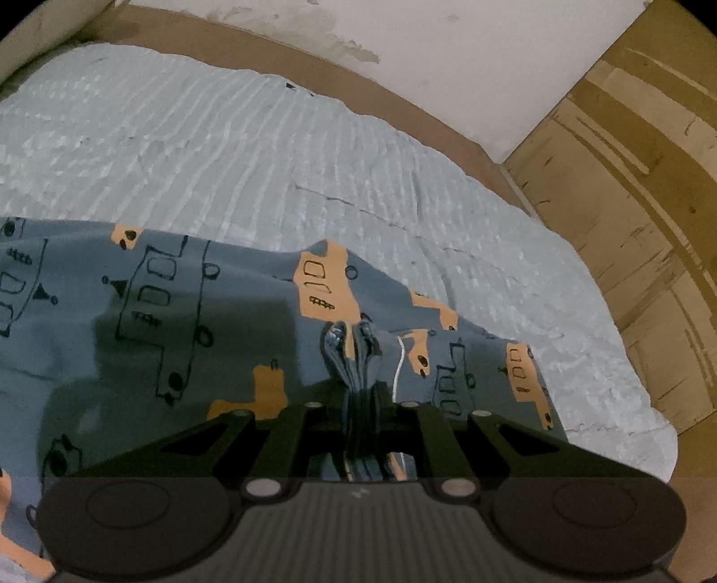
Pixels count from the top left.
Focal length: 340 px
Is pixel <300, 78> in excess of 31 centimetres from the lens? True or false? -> True
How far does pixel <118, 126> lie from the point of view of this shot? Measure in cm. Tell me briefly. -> Estimated at 20.0 centimetres.
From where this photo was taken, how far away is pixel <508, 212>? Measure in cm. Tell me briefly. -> It's about 55.1 centimetres away.
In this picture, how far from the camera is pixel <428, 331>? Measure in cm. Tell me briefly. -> About 22.4 centimetres from the camera.
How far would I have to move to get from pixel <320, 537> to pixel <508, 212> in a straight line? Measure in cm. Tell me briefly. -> Close to 61.3 centimetres.
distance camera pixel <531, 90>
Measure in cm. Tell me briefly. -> Somewhere near 103.4 centimetres.
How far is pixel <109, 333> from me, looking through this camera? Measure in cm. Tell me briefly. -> Roughly 11.3 centimetres.
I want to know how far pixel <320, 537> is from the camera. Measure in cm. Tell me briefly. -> Approximately 4.9 centimetres.
